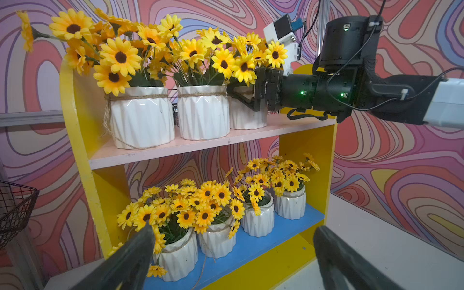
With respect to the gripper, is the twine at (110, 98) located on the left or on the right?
left
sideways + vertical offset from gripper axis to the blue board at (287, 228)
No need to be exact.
You'd move 15 centimeters to the right and 30 centimeters down.
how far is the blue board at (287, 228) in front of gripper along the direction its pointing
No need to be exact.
Approx. 23 centimeters.
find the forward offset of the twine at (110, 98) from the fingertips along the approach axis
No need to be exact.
Estimated 16 centimeters.
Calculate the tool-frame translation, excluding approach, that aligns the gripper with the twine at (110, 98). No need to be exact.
To line the gripper up with the twine at (110, 98) in its own frame, it should move 17 centimeters to the left and 4 centimeters up.
